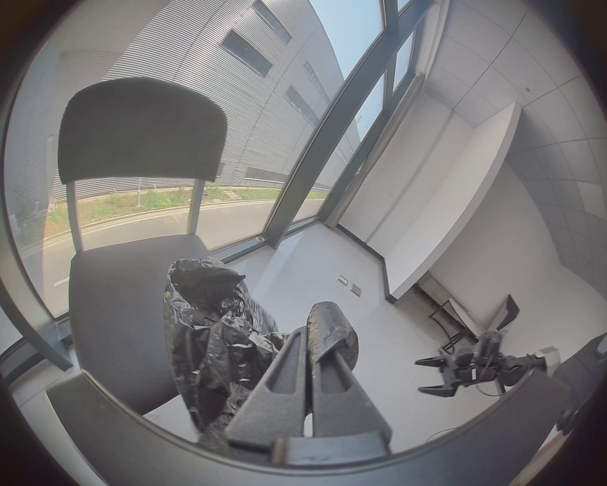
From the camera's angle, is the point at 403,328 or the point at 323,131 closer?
the point at 323,131

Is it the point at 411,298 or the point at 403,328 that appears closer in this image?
the point at 403,328

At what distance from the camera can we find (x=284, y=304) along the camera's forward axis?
1004 mm

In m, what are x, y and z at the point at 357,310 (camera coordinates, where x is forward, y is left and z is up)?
(1.326, -0.476, -0.584)

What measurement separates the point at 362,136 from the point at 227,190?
6.914 ft

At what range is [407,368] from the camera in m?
1.002

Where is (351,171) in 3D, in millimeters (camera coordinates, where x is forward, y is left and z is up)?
(2346, -750, 1111)

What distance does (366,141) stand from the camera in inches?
83.32

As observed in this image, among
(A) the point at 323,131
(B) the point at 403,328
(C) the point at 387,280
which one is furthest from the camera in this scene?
(C) the point at 387,280

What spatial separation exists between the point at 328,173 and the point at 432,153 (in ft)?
6.145

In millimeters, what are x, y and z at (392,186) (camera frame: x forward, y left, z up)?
(2395, -1463, 931)

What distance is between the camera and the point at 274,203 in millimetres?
1272

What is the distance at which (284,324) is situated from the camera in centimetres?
88.2

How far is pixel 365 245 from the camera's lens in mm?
2845

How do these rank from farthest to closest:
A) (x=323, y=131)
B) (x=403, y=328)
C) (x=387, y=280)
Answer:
(x=387, y=280) > (x=403, y=328) > (x=323, y=131)

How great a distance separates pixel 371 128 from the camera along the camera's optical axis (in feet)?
6.624

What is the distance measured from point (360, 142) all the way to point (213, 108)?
7.876ft

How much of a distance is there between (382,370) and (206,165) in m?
1.455

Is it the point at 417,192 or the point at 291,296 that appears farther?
the point at 417,192

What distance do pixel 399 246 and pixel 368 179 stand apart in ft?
3.966

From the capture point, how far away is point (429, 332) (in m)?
1.656

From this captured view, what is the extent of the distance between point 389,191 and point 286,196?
2.018m

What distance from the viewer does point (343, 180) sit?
2.434m
